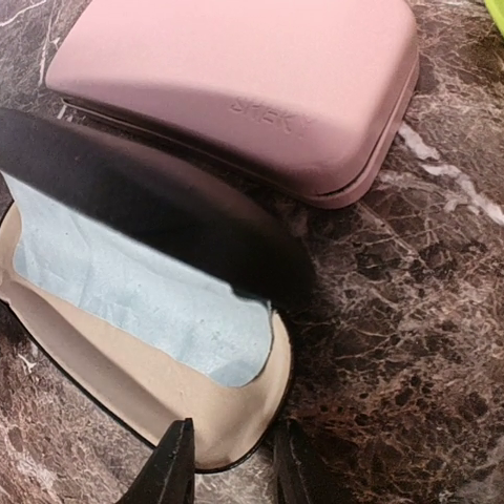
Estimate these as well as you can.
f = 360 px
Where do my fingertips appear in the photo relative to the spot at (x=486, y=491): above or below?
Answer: In the photo, the fingertips are above the spot at (x=486, y=491).
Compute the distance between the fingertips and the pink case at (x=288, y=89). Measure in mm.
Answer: I estimate 96 mm.
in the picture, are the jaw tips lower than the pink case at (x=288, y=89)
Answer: Yes.
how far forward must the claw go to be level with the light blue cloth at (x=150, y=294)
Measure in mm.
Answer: Approximately 42 mm.
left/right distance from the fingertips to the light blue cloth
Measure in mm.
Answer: 29 mm left or so.
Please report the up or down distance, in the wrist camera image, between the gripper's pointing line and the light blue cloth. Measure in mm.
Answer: Go 21 mm up.
